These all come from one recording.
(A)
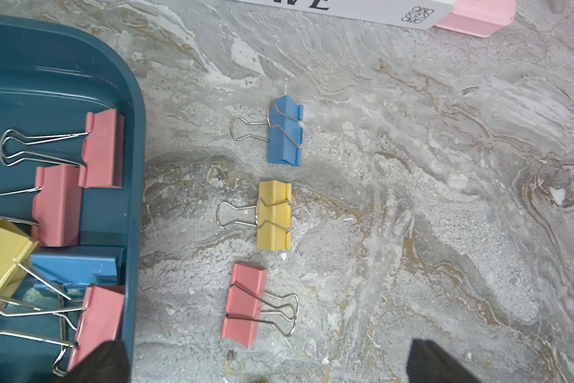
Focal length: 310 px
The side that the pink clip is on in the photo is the left.
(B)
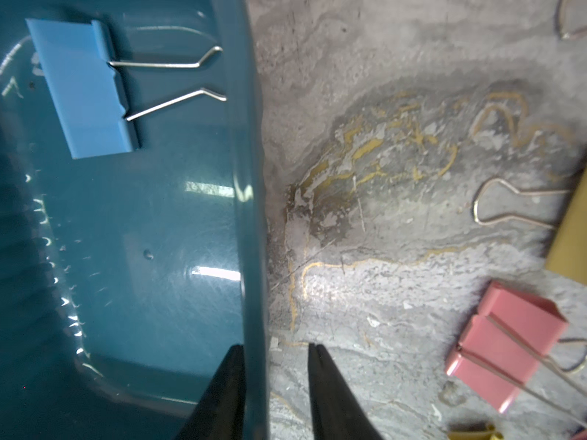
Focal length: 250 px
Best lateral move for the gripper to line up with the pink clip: right.
